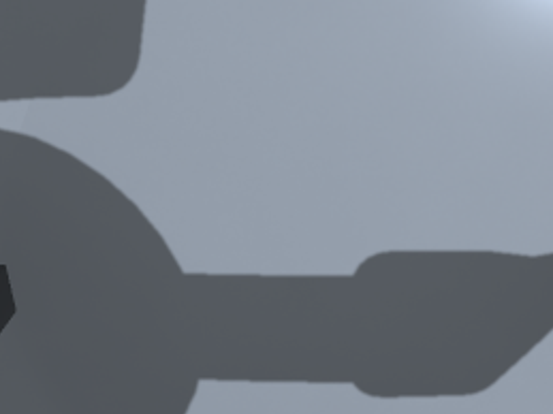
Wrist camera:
- Find the distance between the spot at pixel (383, 359) and the camera. Use cm.
= 12.1
- depth from camera for the spot at pixel (137, 50)
Use cm.
= 10.1
- What is the depth value of the plate @ (364, 131), in cm?
= 10.4
- At what distance from the camera does the spot at pixel (67, 135) appear, in cm?
= 10.8
- Need depth of the spot at pixel (174, 190) from the camera. Use cm.
= 11.0
- Say the depth of the spot at pixel (169, 50). Use cm.
= 10.1
